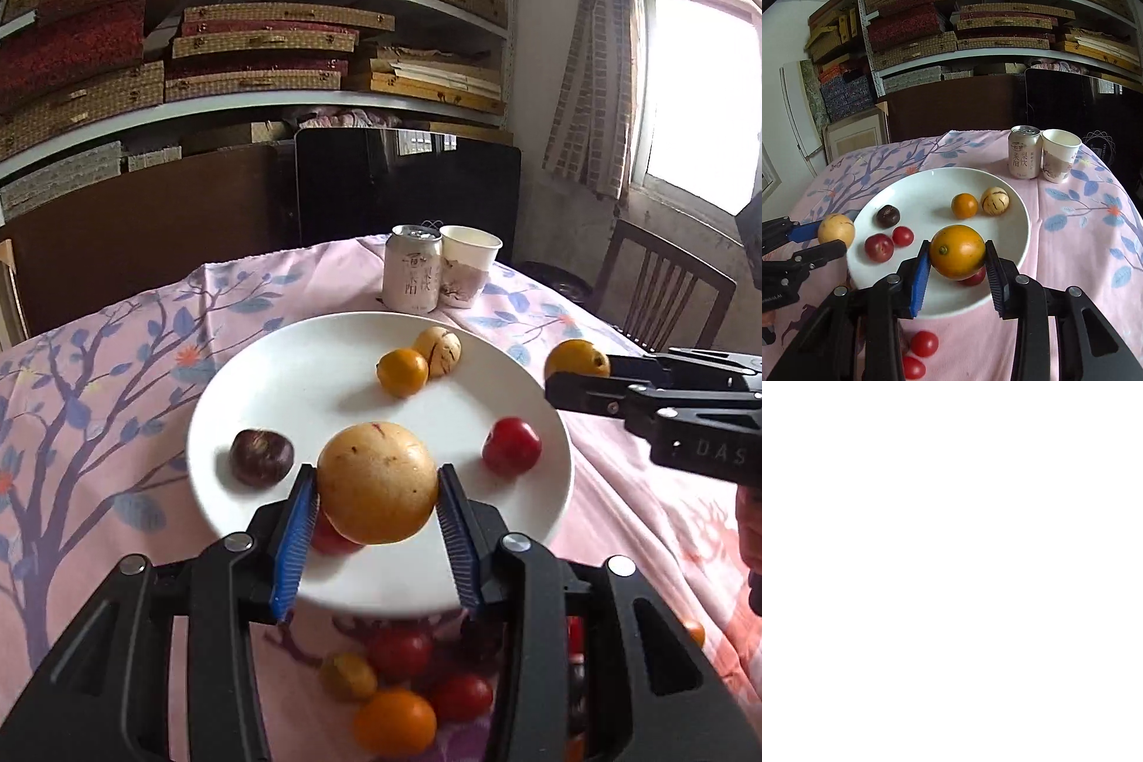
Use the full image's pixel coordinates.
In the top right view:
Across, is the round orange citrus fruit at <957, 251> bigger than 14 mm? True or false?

True.

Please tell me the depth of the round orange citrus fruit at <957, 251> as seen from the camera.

100 mm.

